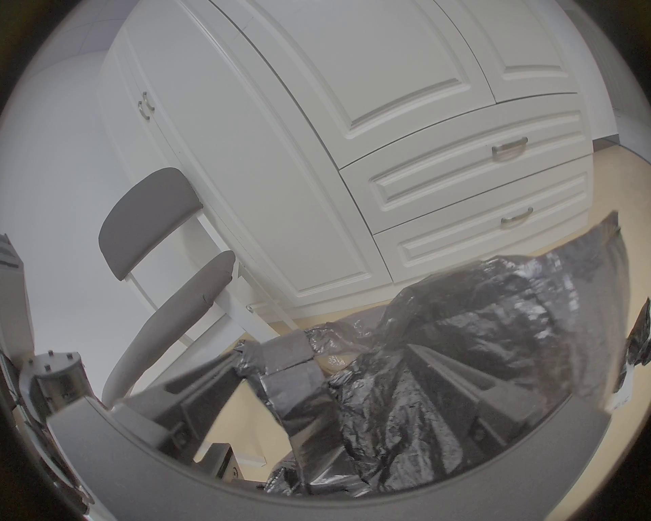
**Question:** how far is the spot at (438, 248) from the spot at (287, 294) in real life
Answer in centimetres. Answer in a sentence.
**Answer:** They're about 54.3 centimeters apart.

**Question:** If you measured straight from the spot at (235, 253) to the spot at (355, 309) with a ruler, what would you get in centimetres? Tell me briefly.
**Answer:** About 48.7 centimeters apart.

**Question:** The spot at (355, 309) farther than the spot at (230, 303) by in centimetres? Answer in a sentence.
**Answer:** That's about 42.1 centimeters.

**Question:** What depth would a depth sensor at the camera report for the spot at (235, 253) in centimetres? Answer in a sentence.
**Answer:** It's roughly 59.6 centimeters from the lens.

